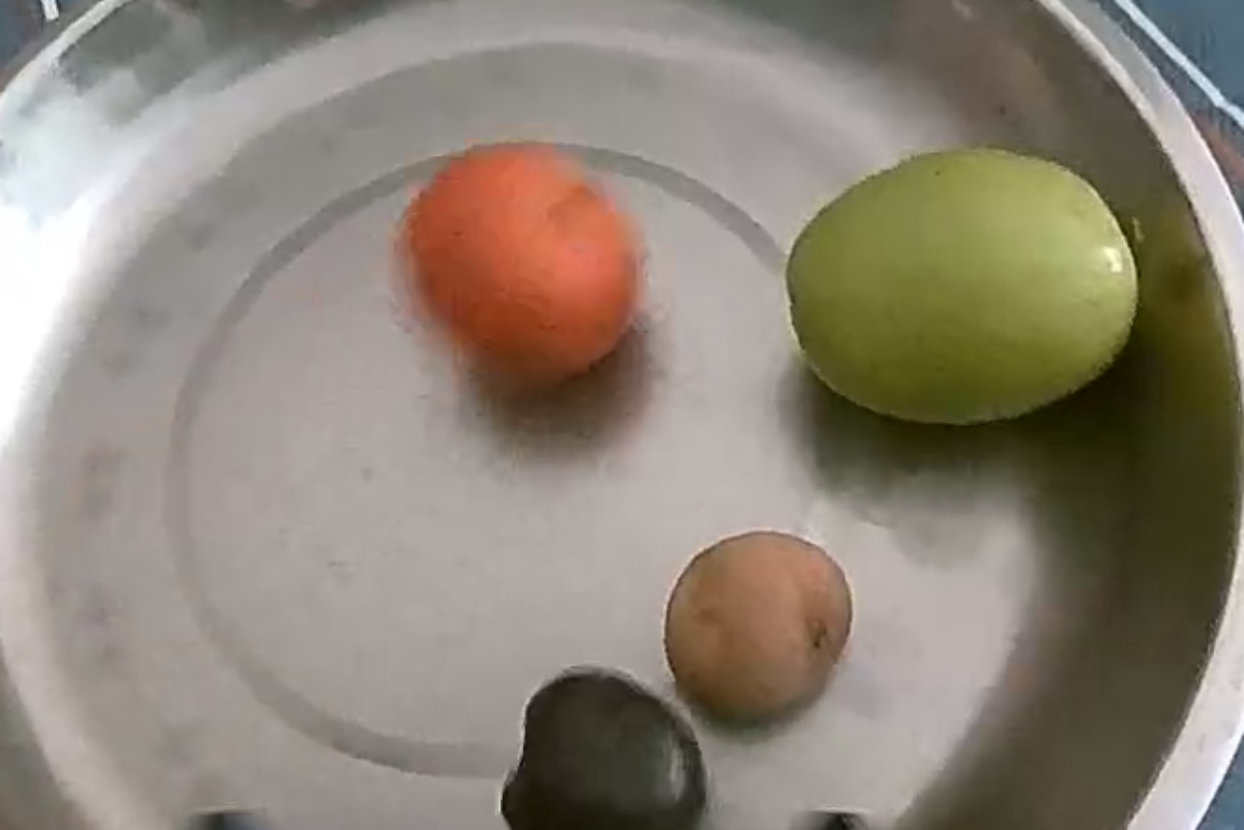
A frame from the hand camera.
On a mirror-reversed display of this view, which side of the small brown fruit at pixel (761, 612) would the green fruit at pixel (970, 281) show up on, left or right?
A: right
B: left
B
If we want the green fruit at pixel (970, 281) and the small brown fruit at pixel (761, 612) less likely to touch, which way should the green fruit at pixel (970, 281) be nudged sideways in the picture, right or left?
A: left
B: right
B
